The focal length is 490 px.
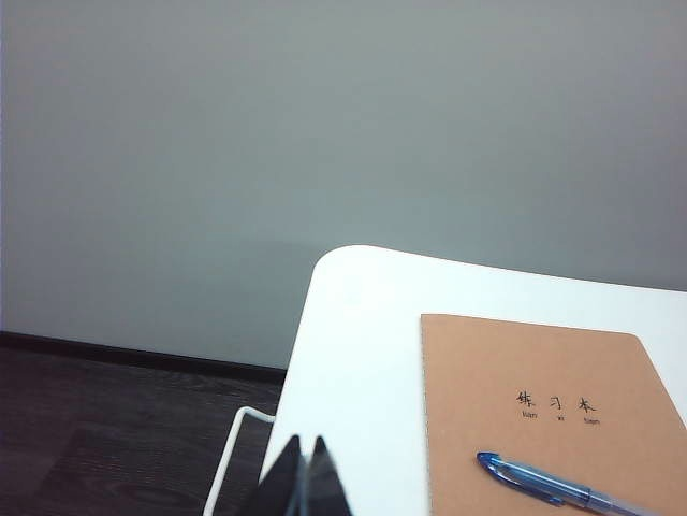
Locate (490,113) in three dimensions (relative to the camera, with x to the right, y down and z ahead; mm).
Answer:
(209, -222, 744)

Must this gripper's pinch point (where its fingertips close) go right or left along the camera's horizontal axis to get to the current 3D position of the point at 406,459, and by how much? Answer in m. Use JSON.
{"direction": "right", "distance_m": 0.044}

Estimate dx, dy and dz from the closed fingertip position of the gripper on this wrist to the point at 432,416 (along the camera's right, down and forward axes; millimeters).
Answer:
(65, 72, 245)

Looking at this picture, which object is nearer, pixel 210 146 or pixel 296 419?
pixel 296 419

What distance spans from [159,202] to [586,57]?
760 millimetres

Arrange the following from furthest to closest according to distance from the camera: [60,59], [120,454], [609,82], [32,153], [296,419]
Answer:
[120,454] → [32,153] → [60,59] → [609,82] → [296,419]

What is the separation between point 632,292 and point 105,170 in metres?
0.871

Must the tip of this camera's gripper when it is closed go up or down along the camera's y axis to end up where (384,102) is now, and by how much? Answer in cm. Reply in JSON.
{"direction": "up", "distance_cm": 28.0}

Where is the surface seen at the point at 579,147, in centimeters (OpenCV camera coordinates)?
(35.0, -17.2, 75.7)

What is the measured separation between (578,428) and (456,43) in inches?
21.51

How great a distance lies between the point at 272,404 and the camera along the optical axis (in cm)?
120.8

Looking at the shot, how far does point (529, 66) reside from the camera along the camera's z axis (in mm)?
693

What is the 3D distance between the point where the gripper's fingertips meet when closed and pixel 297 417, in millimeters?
255

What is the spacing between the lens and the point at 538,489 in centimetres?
29.4

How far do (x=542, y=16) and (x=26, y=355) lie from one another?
55.63 inches

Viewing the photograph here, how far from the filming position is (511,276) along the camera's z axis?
476 mm

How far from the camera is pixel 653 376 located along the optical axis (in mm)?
379

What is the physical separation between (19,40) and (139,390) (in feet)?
2.675

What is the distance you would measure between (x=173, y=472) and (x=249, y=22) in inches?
36.03

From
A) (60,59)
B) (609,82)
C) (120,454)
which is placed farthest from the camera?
(120,454)

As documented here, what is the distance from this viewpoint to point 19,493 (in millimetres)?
1006

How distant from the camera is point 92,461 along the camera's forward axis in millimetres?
1075

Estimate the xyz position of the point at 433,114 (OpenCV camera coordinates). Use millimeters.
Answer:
(125, -224, 756)

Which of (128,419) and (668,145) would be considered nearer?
(668,145)

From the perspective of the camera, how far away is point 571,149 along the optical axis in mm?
761

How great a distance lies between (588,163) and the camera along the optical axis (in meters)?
0.771

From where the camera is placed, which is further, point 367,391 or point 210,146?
point 210,146
